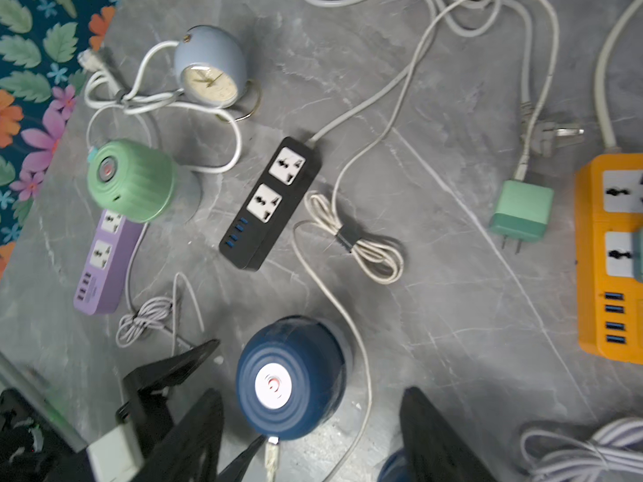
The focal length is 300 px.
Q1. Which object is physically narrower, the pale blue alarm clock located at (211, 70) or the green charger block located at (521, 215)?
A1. green charger block

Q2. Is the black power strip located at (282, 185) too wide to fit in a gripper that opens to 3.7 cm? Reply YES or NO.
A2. YES.

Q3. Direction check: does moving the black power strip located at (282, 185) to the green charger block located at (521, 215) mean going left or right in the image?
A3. right

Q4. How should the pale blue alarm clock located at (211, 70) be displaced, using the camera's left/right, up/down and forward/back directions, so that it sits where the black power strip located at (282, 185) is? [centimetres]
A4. 8.6 right, then 12.8 down, then 0.1 back

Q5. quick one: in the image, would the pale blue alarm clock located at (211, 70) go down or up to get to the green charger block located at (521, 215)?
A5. down

